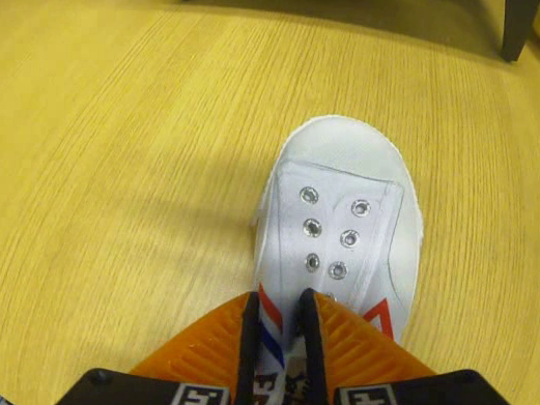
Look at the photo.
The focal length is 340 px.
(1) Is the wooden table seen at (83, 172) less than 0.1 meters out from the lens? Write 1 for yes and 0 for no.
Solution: 0
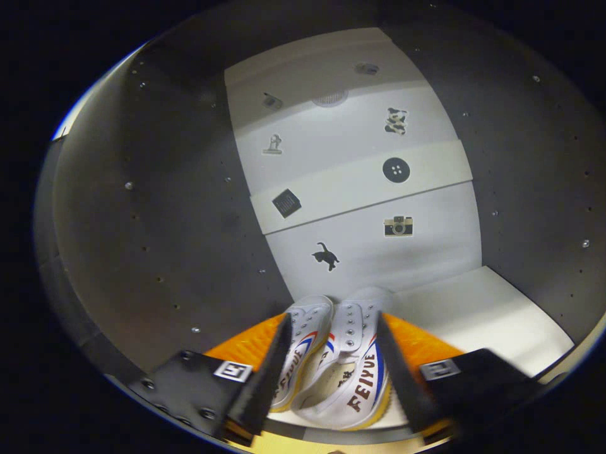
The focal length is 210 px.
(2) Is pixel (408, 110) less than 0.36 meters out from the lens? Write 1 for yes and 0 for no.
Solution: 1
